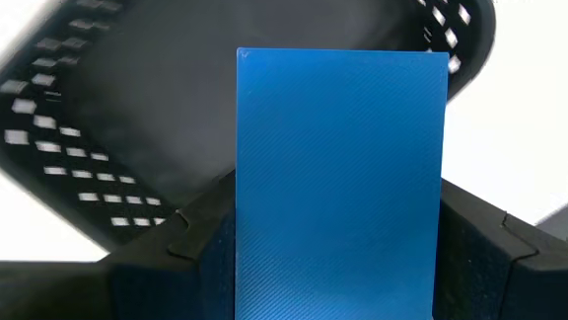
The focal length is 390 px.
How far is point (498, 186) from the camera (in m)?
0.262
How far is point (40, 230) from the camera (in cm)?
22.3
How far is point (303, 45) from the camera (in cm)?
21.7
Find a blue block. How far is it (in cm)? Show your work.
Location: (339, 133)
Endpoints: (235, 199), (438, 202)
Span in the image = √((438 − 235)² + (202 − 199)²) = 203 px
Actual span ≈ 4.1 cm
Distance from the camera = focal length × actual span / span in the image = 390 × 4.1 / 203 = 7.9 cm
